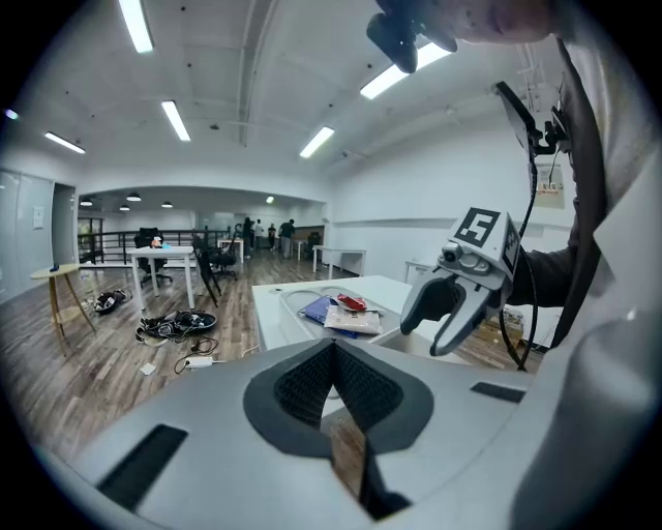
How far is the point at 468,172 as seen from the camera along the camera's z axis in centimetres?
168.0

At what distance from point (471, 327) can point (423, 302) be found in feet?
0.260

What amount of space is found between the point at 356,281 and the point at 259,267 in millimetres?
3880

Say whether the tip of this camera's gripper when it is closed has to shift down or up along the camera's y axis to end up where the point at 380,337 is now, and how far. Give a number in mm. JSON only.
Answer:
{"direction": "down", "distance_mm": 64}

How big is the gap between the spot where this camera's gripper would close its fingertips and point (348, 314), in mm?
169

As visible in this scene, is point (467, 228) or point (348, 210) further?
point (348, 210)

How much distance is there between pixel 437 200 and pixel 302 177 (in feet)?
11.966

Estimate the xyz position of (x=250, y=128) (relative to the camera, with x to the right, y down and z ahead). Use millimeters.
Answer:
(-1874, -3017, 2656)

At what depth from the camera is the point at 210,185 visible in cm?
305.9

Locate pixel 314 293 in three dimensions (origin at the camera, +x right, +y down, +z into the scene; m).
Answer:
(-0.049, 0.082, 0.400)

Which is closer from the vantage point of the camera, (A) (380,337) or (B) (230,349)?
(A) (380,337)

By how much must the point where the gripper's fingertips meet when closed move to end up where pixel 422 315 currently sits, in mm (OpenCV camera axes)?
(127, 28, 104)

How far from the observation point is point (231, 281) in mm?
2759

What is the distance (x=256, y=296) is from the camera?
53.9cm

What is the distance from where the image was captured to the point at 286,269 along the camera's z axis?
13.610ft

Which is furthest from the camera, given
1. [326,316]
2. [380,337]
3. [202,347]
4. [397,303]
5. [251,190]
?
[251,190]

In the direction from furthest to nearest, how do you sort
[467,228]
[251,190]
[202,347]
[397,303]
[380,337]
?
[251,190], [202,347], [397,303], [380,337], [467,228]

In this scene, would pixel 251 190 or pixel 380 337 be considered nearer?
pixel 380 337

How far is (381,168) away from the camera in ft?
10.075

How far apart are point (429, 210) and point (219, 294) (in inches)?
141.89

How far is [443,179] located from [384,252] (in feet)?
5.862

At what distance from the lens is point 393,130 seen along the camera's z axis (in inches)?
89.13

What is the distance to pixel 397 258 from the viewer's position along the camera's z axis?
297.3 cm

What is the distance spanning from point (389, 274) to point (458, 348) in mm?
2005

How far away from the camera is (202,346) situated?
1021 millimetres

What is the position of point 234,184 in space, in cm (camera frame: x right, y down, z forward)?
(-253.7, -197.6, 337.1)

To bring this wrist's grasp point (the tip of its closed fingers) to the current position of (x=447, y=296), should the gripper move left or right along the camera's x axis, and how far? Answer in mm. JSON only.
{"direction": "right", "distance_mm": 163}
